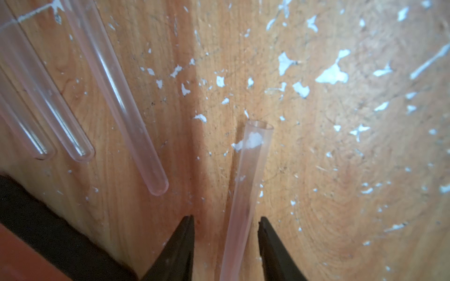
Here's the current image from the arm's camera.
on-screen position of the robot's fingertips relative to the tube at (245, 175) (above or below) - Below
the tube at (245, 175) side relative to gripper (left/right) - Right
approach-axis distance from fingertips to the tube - 0.8 inches
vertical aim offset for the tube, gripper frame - 0.8 inches up
